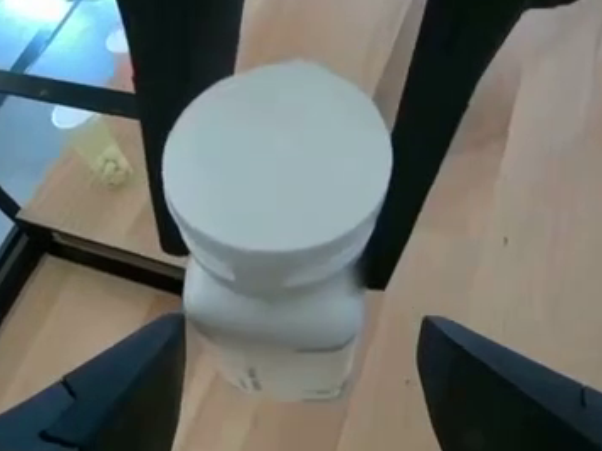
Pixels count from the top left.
Query: What's the spatial distance between the point at (x=558, y=85) and the point at (x=285, y=104), in cm? Number only.
Result: 37.9
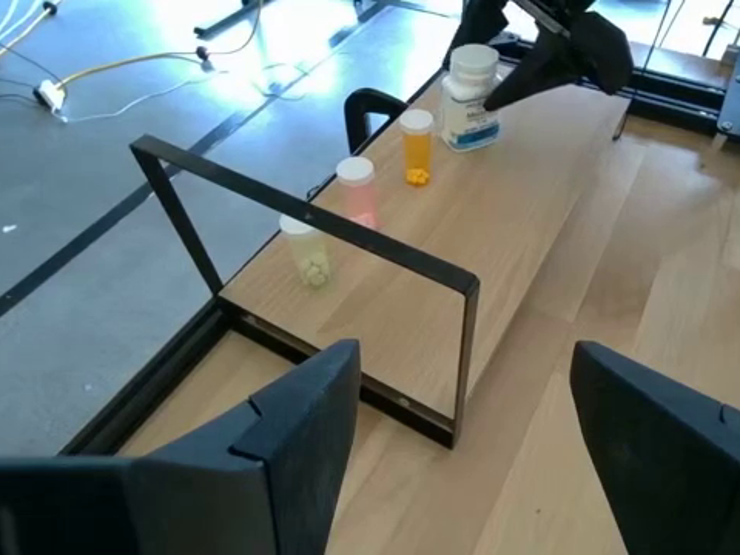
Query: What's the spatial distance between the point at (x=128, y=93) and the point at (x=692, y=228), in cm? Number only.
Result: 226.3
